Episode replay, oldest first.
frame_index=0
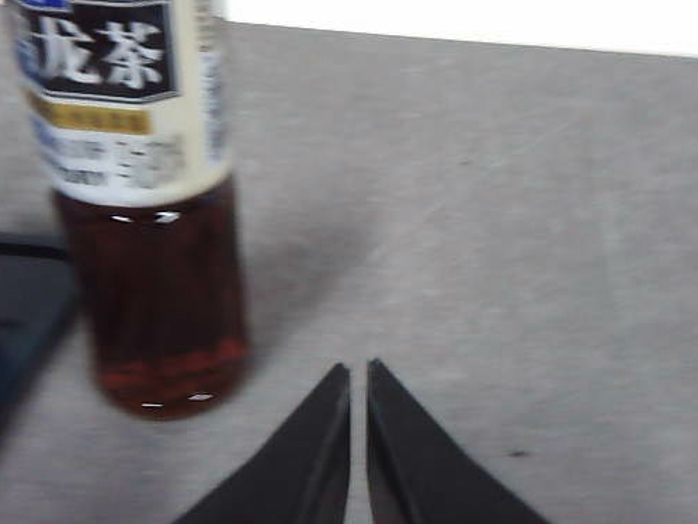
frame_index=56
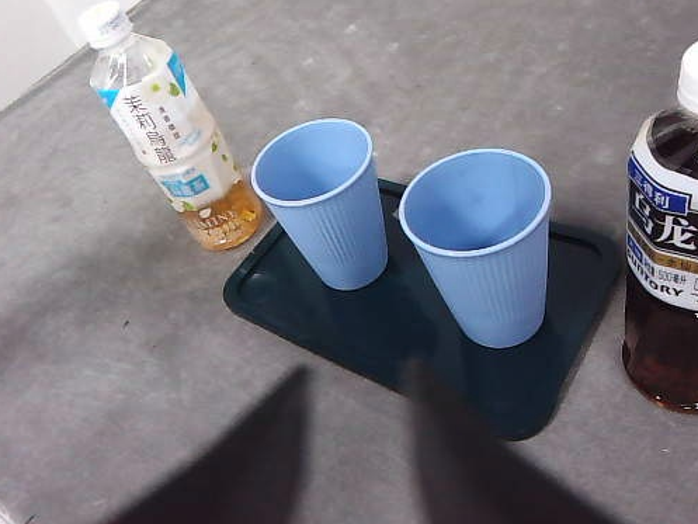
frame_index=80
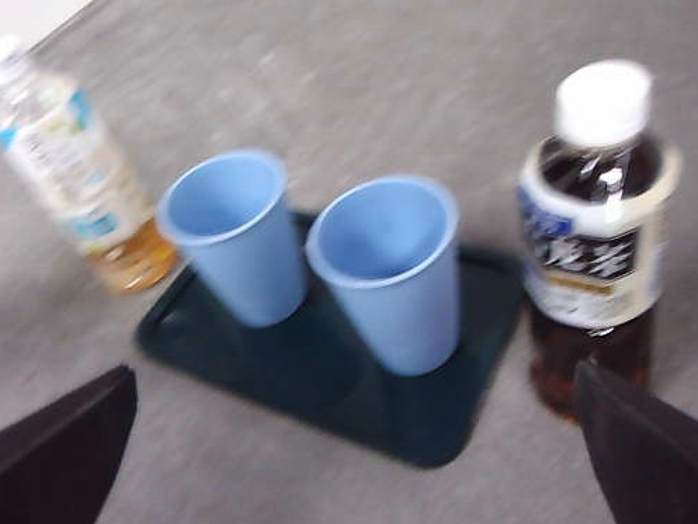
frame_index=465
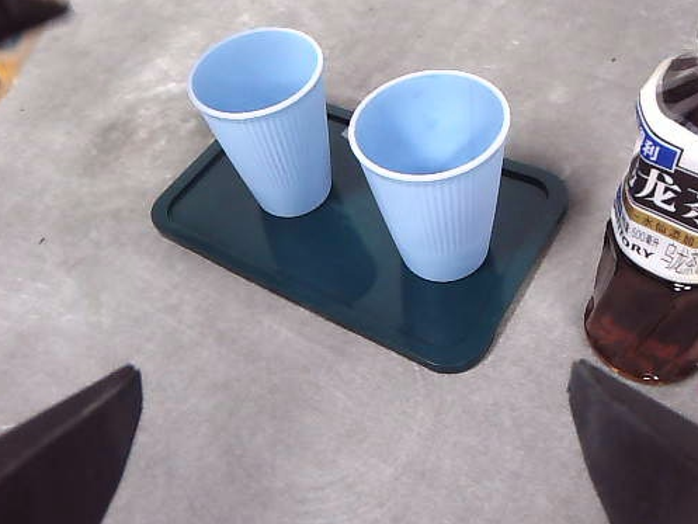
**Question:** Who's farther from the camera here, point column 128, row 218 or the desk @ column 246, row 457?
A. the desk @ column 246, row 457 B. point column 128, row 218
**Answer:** B

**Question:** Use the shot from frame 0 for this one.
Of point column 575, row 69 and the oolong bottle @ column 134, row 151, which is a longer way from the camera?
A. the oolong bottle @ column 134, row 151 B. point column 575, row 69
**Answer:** B

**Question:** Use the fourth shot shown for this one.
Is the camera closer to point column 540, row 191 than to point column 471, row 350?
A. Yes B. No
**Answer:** B

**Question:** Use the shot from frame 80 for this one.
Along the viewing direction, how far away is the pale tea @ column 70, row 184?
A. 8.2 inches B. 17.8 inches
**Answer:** B

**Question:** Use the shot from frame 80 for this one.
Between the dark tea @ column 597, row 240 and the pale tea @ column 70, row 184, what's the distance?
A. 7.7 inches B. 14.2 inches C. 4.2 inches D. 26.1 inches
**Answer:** B

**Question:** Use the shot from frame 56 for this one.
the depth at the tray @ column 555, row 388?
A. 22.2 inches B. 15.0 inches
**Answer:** B

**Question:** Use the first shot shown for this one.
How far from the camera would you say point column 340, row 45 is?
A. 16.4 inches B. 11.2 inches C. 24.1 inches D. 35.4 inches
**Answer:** C

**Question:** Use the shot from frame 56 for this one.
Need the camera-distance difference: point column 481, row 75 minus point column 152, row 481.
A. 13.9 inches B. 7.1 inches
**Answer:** B

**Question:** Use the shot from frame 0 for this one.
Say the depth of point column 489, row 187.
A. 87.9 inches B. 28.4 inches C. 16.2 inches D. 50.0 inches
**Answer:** C

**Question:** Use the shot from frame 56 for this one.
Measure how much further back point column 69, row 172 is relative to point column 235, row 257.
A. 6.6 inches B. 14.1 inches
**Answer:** A

